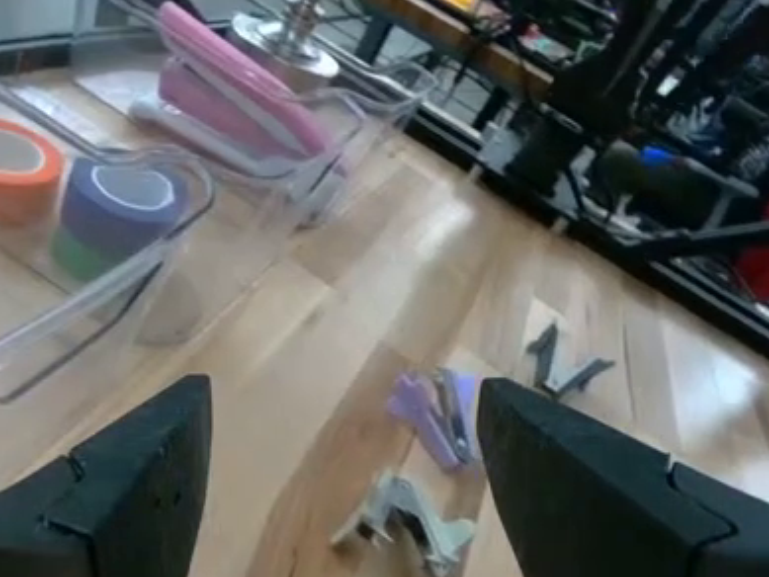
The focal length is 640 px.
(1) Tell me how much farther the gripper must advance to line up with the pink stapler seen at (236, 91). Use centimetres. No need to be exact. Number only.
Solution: 38
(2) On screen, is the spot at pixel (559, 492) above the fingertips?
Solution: no
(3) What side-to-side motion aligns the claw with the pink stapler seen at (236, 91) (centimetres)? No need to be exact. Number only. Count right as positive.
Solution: -5
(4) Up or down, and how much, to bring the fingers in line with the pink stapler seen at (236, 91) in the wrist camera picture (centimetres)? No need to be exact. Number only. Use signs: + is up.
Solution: +4
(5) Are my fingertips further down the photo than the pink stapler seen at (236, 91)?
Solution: yes
